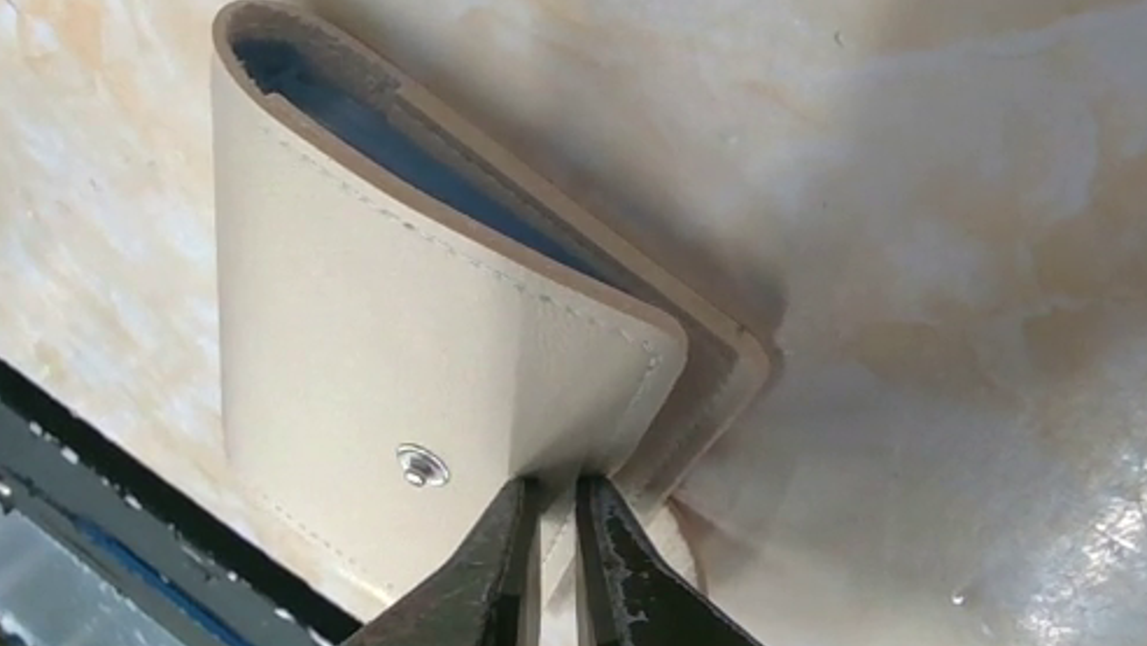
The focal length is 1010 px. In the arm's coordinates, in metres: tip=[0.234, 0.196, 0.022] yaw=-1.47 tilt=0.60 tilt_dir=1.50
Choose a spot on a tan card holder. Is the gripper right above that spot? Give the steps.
Tan card holder: at (465, 348)
Where the gripper would land: (600, 448)
Gap right in the image ≈ -0.011 m
Gap up in the image ≈ 0.028 m
Image right, in the arm's axes = (cos(yaw), sin(yaw)) = (cos(-1.47), sin(-1.47)) = (0.101, -0.995)
Image up, in the arm's axes = (-sin(yaw), cos(yaw)) = (0.995, 0.101)
Move = gap right × image right + gap up × image up = -0.011 × (0.101, -0.995) + 0.028 × (0.995, 0.101) = (0.027, 0.014) m
Goal = tip + move = (0.234, 0.196) + (0.027, 0.014) = (0.261, 0.210) m
Length of the move = √(0.027² + 0.014²) = 0.030 m
Lined up (within 0.02 m)? 0.030 ≥ 0.02, so no
